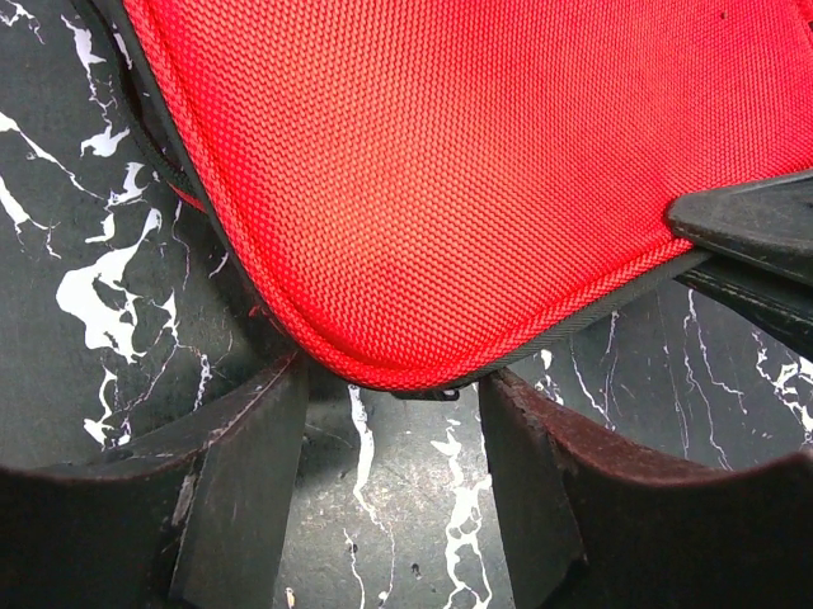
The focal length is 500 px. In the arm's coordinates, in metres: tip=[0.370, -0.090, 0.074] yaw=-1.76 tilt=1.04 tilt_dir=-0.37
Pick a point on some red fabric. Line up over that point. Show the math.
Red fabric: at (436, 174)
Where the gripper would land: (391, 371)
Offset right in the picture: about 0.000 m
Offset up in the picture: about 0.047 m
Picture right, in the arm's axes = (cos(yaw), sin(yaw)) = (cos(-1.76), sin(-1.76)) = (-0.188, -0.982)
Picture up, in the arm's axes = (-sin(yaw), cos(yaw)) = (0.982, -0.188)
Move = offset right * picture right + offset up * picture up = 0.000 * (-0.188, -0.982) + 0.047 * (0.982, -0.188) = (0.046, -0.009) m
Target = tip + move = (0.370, -0.090) + (0.046, -0.009) = (0.416, -0.099) m
Length of the move = sqrt(0.046^2 + (-0.009)^2) = 0.047 m
Lined up before moving (within 0.02 m)? 0.047 >= 0.02, so no
